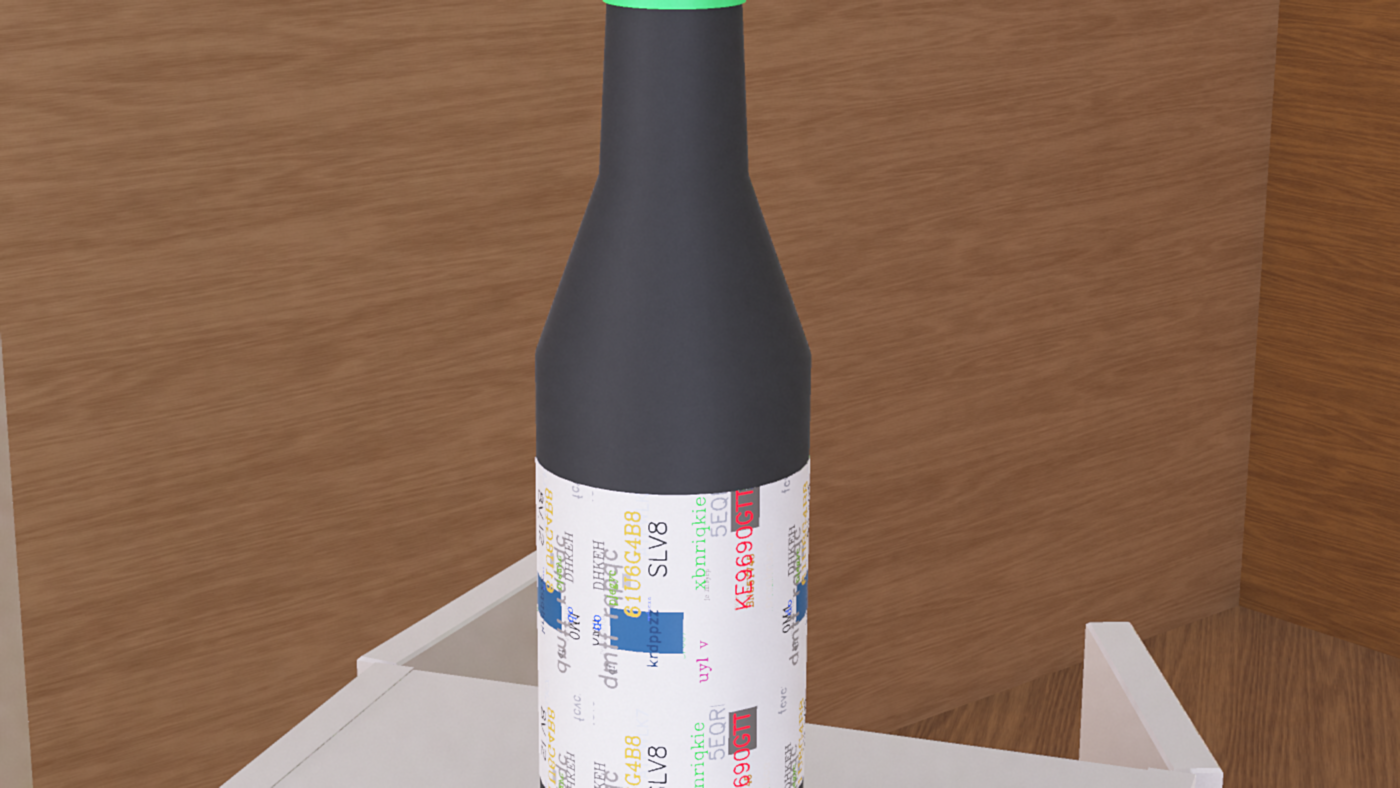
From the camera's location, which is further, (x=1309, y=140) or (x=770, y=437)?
(x=1309, y=140)

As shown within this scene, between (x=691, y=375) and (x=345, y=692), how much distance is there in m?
0.240

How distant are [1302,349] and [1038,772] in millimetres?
3823

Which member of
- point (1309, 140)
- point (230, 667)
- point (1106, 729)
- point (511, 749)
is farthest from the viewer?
point (1309, 140)

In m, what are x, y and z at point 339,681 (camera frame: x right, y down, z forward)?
(-0.467, 0.372, 3.271)

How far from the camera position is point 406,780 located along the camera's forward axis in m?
0.664

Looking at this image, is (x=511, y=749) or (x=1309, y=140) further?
(x=1309, y=140)

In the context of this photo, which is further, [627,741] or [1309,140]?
[1309,140]

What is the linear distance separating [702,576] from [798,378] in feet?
0.153

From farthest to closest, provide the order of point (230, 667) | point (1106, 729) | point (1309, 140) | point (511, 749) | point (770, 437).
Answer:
1. point (1309, 140)
2. point (230, 667)
3. point (1106, 729)
4. point (511, 749)
5. point (770, 437)

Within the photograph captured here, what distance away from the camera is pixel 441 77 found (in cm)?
317.9

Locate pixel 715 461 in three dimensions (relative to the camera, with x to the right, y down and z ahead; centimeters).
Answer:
(0.3, 1.4, 52.5)

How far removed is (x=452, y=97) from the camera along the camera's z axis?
3.196 m

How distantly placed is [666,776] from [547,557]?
54 millimetres

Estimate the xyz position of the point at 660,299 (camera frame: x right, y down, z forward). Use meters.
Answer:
(-0.008, -0.019, 0.521)

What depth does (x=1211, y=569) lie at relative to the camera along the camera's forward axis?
4.495m

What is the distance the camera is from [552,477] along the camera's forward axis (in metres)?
0.540

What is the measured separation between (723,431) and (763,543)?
28mm

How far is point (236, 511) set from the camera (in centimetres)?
311.2

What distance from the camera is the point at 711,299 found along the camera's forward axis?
1.714 ft

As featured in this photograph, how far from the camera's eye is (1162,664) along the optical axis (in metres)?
4.295

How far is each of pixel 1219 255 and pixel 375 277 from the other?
173.0 cm

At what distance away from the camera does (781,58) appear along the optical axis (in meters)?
3.554
